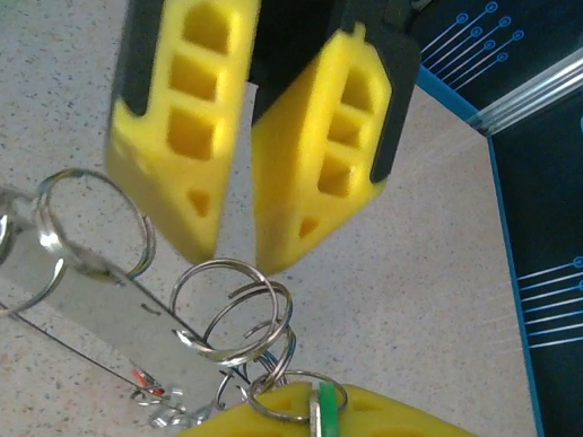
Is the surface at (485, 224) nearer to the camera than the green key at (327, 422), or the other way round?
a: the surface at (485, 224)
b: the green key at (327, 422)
b
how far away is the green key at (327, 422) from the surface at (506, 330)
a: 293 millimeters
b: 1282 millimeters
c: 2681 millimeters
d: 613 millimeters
d
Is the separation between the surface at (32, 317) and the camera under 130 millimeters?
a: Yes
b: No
b
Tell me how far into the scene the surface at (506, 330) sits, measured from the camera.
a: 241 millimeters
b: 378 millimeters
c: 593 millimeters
c
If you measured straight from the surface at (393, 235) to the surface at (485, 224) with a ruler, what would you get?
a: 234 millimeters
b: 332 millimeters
a
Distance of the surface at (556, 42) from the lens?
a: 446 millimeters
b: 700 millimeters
b
